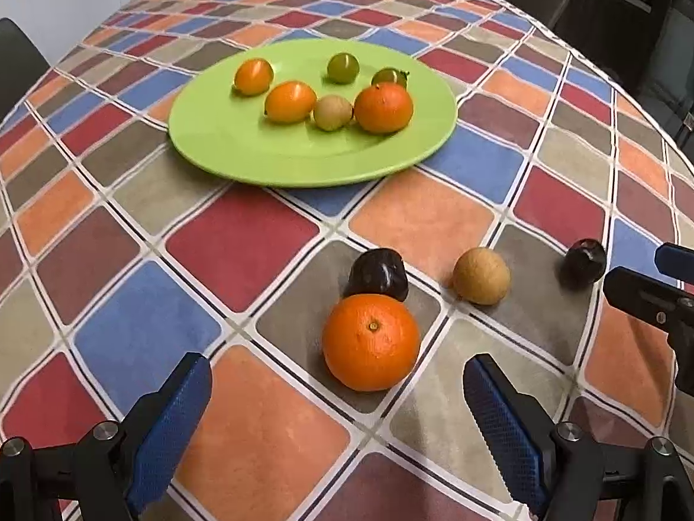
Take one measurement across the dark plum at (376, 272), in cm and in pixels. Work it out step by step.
Actual size ≈ 2.6 cm
Endpoints: (349, 271), (407, 275)
Size in the image = √((407 - 349)² + (275 - 271)²) = 58 px
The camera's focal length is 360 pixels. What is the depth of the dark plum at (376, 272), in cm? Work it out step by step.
Distance = focal length × actual size / size in the image = 360 × 2.6 / 58 = 16.1 cm
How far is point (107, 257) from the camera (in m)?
0.188
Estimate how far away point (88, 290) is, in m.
0.174
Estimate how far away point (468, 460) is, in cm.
12.9
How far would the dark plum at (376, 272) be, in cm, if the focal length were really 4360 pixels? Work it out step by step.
Distance = focal length × actual size / size in the image = 4360 × 2.6 / 58 = 195.4 cm
